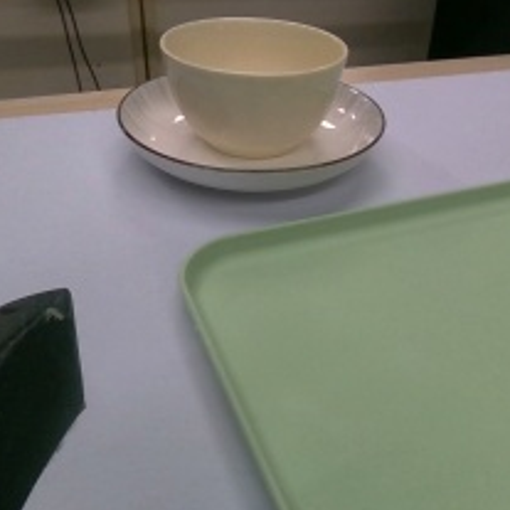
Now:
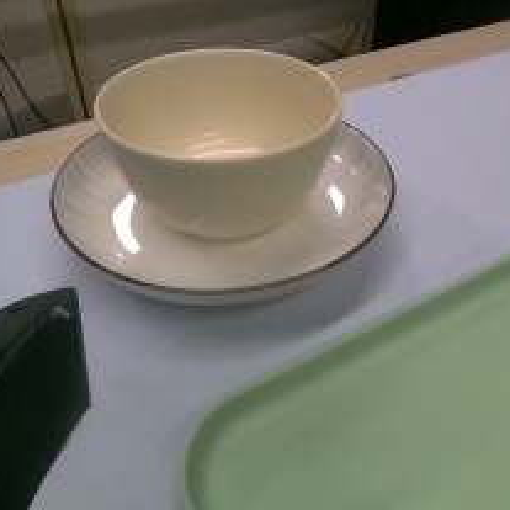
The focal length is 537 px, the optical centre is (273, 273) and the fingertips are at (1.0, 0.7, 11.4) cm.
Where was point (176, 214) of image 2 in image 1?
[210, 124]
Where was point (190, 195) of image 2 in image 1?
[223, 102]
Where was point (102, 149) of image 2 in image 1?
[160, 85]
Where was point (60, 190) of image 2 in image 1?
[126, 108]
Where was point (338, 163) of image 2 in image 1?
[341, 113]
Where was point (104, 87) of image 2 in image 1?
[171, 28]
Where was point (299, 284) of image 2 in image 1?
[299, 178]
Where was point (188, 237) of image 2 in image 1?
[218, 153]
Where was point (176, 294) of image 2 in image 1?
[206, 171]
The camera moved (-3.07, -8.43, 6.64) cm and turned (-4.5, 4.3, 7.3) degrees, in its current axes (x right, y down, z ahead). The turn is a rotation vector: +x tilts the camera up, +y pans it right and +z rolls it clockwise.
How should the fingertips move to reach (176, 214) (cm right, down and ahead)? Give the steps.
In image 1: (210, 124)
Lens distortion: small
Without the rotation = (210, 124) rotated by (4.5, -4.3, -7.3) degrees = (145, 88)
Parallax in y = 88 − 214 = -126 px
Pixels from centre = 88 − 273 = -185 px
Depth = (focal length × move down − pixels from centre × move ahead) / parallax = (537 × (-8.43) − (-185) × 6.64) / (-126) = (-4526.91 − (-1228.4)) / (-126) = -3298.51 / (-126) = 26.2 cm
Right of the camera = (x − centre x) × depth / focal length = (176 − 273) × 26.2 / 537 = -4.7 cm
Down from the camera = (y − centre y) × depth / focal length = (214 − 273) × 26.2 / 537 = -2.9 cm
From the fingertips = (right, down, depth) − fingertips = (-4.7, -2.9, 26.2) − (1.0, 0.7, 11.4) = (-5.7, -3.6, 14.8) cm
If I closed now, would that point be between the fingertips? no
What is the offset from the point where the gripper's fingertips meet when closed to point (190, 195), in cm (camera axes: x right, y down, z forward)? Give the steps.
In image 1: (223, 102)
Lens distortion: small
Without the rotation = (223, 102) rotated by (4.5, -4.3, -7.3) degrees = (155, 63)
Parallax in y = 63 − 195 = -132 px
Pixels from centre = 63 − 273 = -210 px
Depth = (focal length × move down − pixels from centre × move ahead) / parallax = (537 × (-8.43) − (-210) × 6.64) / (-132) = (-4526.91 − (-1394.4)) / (-132) = -3132.51 / (-132) = 23.7 cm
Right of the camera = (x − centre x) × depth / focal length = (190 − 273) × 23.7 / 537 = -3.7 cm
Down from the camera = (y − centre y) × depth / focal length = (195 − 273) × 23.7 / 537 = -3.4 cm
From the fingertips = (right, down, depth) − fingertips = (-3.7, -3.4, 23.7) − (1.0, 0.7, 11.4) = (-4.7, -4.1, 12.3) cm
If I closed now, would that point be between the fingertips? no
